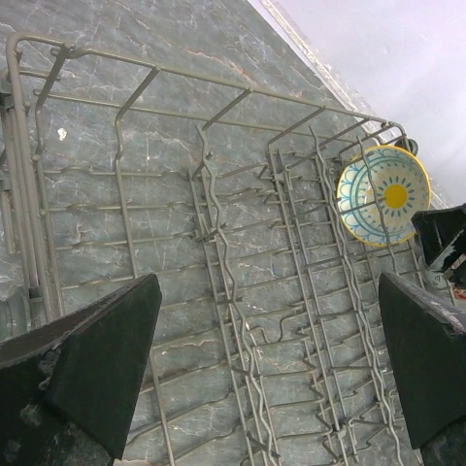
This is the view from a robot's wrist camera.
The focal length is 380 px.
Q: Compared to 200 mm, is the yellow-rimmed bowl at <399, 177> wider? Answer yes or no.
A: no
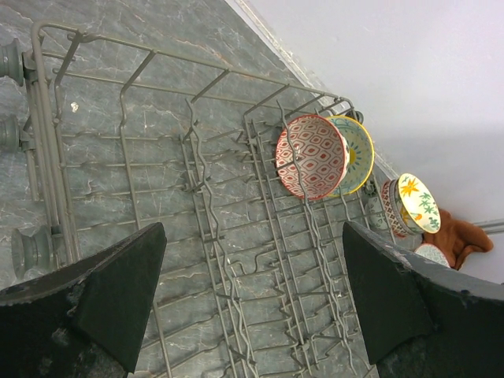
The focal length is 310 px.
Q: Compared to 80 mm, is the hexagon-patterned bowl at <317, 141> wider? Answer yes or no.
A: yes
